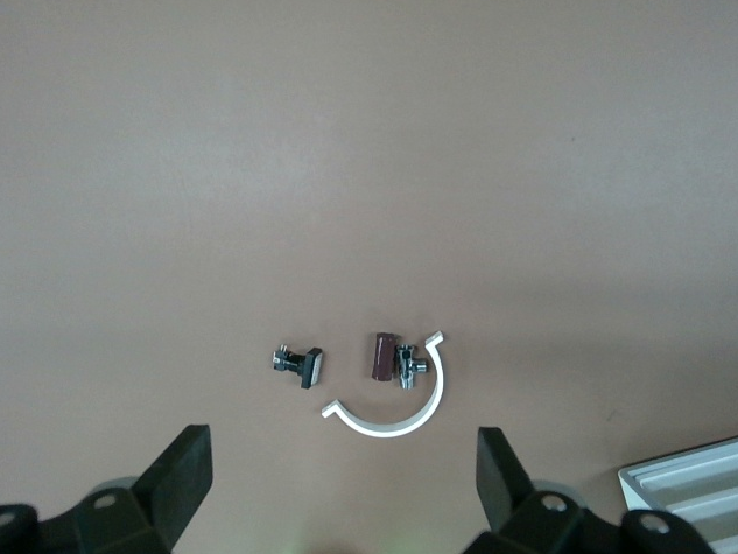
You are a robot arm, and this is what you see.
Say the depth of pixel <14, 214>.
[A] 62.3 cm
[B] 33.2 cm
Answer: A
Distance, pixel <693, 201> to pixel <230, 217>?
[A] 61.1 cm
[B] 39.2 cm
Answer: A
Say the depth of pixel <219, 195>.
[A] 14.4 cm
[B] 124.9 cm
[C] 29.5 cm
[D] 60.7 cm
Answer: D
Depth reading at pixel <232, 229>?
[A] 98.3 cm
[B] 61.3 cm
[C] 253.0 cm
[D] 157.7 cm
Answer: B
